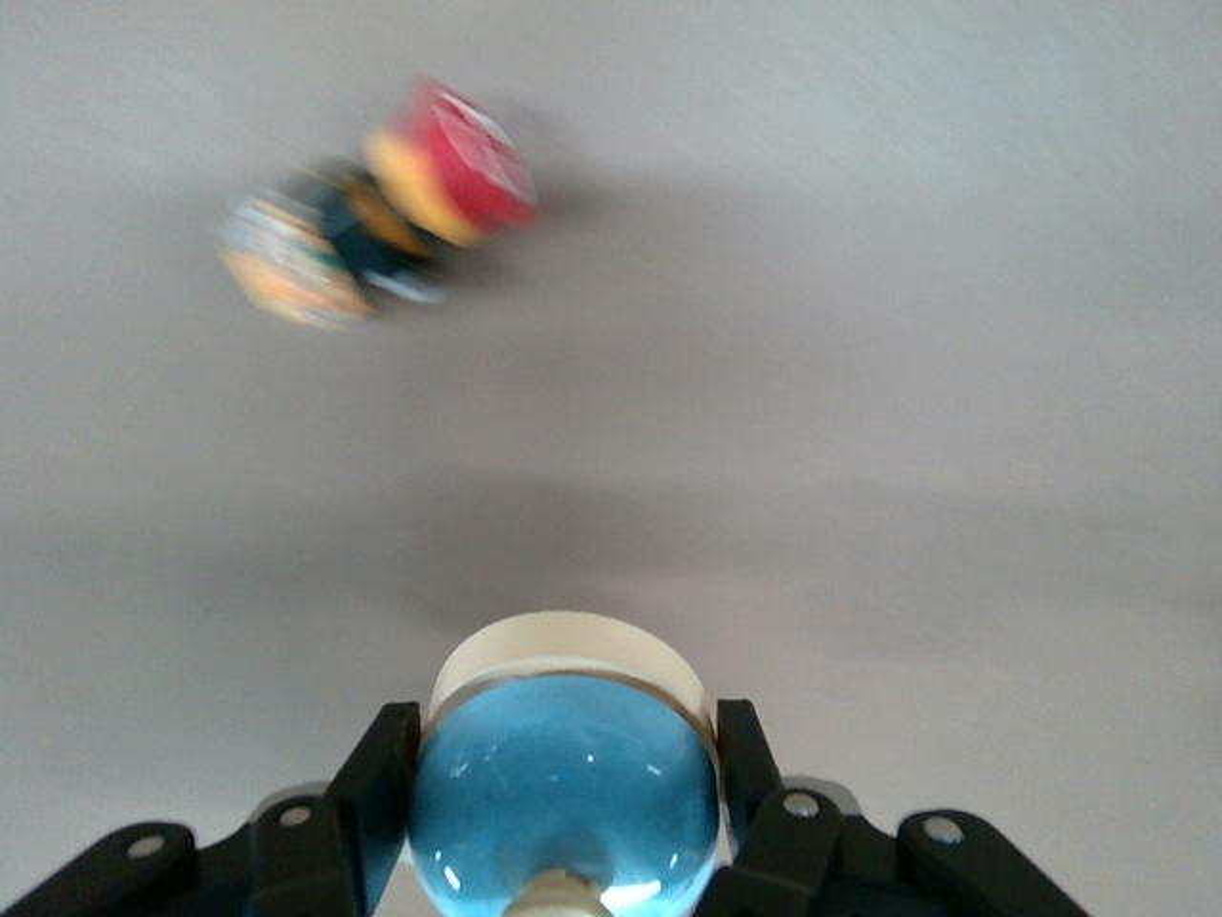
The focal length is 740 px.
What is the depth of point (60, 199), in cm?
23.7
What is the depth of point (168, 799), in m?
0.335
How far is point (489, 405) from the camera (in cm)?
24.8
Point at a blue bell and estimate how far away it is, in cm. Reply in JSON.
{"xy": [564, 784], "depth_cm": 11.6}
